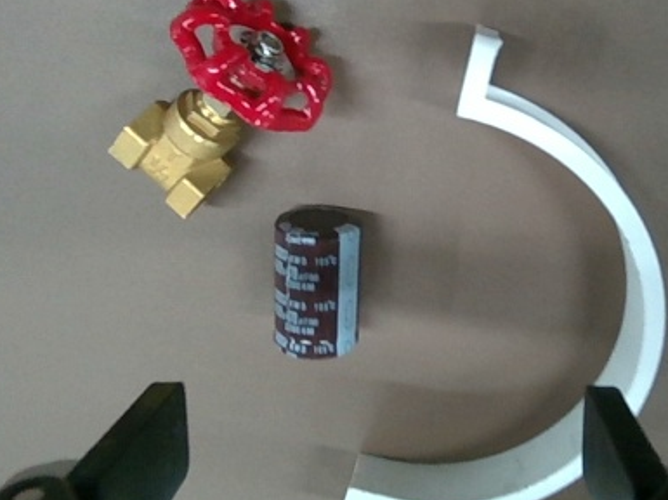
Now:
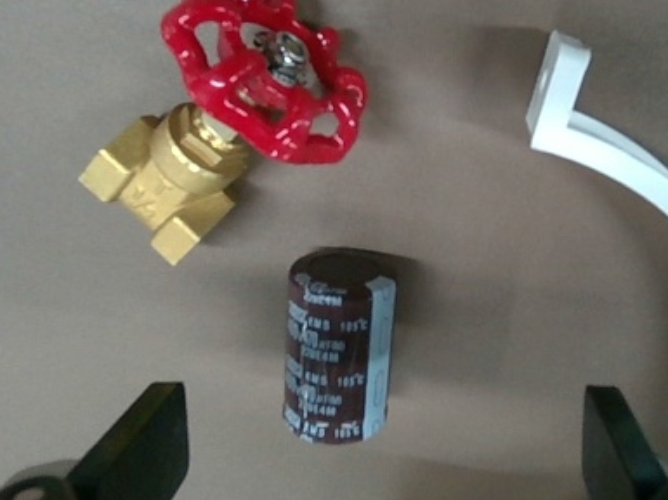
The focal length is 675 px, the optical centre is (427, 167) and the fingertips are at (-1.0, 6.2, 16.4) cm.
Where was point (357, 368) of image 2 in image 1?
[330, 296]
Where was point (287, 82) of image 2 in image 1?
[266, 69]
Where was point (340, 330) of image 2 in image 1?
[315, 265]
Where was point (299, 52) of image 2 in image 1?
[276, 46]
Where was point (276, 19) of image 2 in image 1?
[258, 22]
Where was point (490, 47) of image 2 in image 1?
[430, 39]
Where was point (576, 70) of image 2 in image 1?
[489, 54]
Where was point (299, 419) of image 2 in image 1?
[286, 340]
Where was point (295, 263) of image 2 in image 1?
[280, 215]
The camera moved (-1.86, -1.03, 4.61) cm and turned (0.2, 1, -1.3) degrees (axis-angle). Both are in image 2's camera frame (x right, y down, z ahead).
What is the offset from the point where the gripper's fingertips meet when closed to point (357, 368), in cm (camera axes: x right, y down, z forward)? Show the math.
In image 1: (330, 296)
Lens distortion: small
Corrected for the turn = (330, 296) rotated by (-0.2, -1, 1.3) degrees = (315, 296)
Parallax in y = 296 - 368 = -72 px
Pixels from centre = 296 - 167 = 129 px
Depth = (focal length · move down - pixels from centre · move ahead) / parallax = (675 · (-1.03) - 129 · 4.61) / (-72) = (-695.25 - 594.69) / (-72) = -1289.94 / (-72) = 17.9 cm
Right of the camera = (x - centre x) · depth / focal length = (357 - 427) · 17.9 / 675 = -1.9 cm
Down from the camera = (y - centre y) · depth / focal length = (368 - 167) · 17.9 / 675 = 5.3 cm
From the fingertips = (right, down, depth) - fingertips = (-1.9, 5.3, 17.9) - (-1.0, 6.2, 16.4) = (-0.9, -0.9, 1.5) cm
Is that point where the fingertips would close? no
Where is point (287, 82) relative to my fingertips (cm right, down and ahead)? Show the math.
In image 1: (266, 69)
Lens distortion: small
Corrected for the turn = (266, 69) rotated by (-0.2, -1, 1.3) degrees = (256, 67)
Parallax in x = 256 - 287 = -31 px
Pixels from centre = 256 - 427 = -171 px
Depth = (focal length · move right - pixels from centre · move ahead) / parallax = (675 · (-1.86) - (-171) · 4.61) / (-31) = (-1255.5 - (-788.31)) / (-31) = -467.19 / (-31) = 15.1 cm
Right of the camera = (x - centre x) · depth / focal length = (287 - 427) · 15.1 / 675 = -3.1 cm
Down from the camera = (y - centre y) · depth / focal length = (82 - 167) · 15.1 / 675 = -1.9 cm
From the fingertips = (right, down, depth) - fingertips = (-3.1, -1.9, 15.1) - (-1.0, 6.2, 16.4) = (-2.1, -8.1, -1.3) cm
Is that point where the fingertips would close? no
